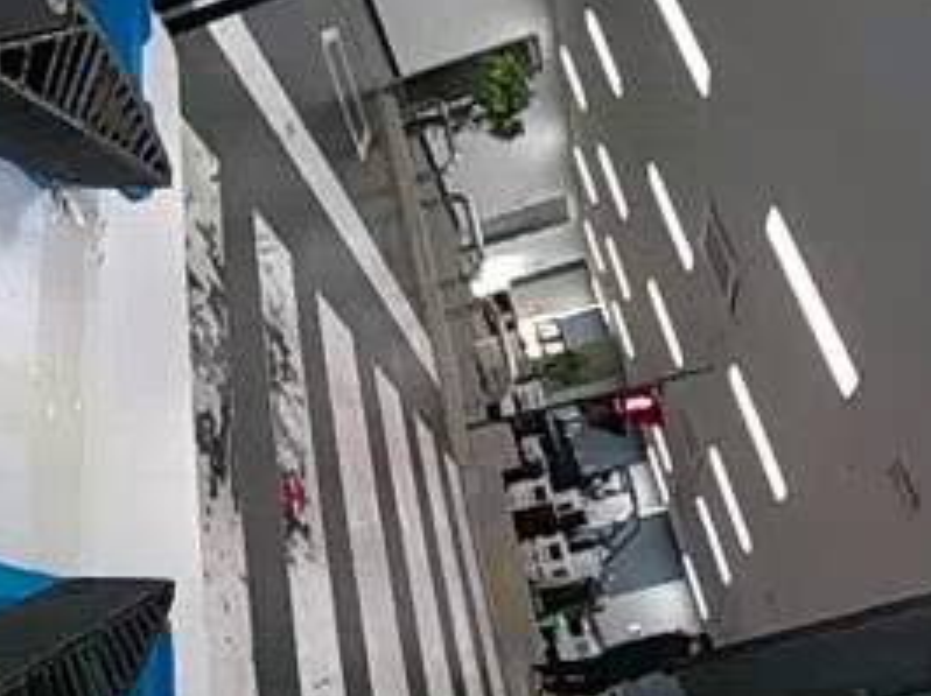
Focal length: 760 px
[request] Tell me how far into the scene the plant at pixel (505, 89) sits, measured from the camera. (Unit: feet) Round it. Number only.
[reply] 28
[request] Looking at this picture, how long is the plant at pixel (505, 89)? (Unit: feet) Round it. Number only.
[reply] 3
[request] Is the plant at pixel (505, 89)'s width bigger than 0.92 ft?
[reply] Yes.
